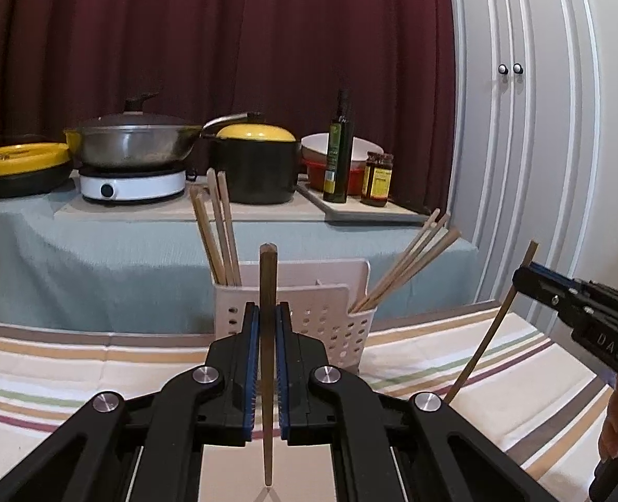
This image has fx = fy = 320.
(1) Less than 0.3 meters from the camera: is that where the spot at pixel (346, 335) is? Write 1 for yes and 0 for no.
Solution: 0
(2) Depth estimate for the spot at pixel (22, 208), please. Roughly is fine. Reply in plain English.
Solution: The spot at pixel (22, 208) appears at a camera distance of 0.43 meters.
(3) The spot at pixel (258, 169) and the spot at pixel (507, 59): distance? Roughly is fine. Reply in plain English.
Solution: Straight-line distance, the spot at pixel (258, 169) to the spot at pixel (507, 59): 0.95 meters.
(4) What's the additional depth of the spot at pixel (113, 129) compared with the spot at pixel (359, 352)? Roughly is fine. Reply in plain English.
Solution: The front-to-back separation from the spot at pixel (359, 352) back to the spot at pixel (113, 129) is 0.08 meters.
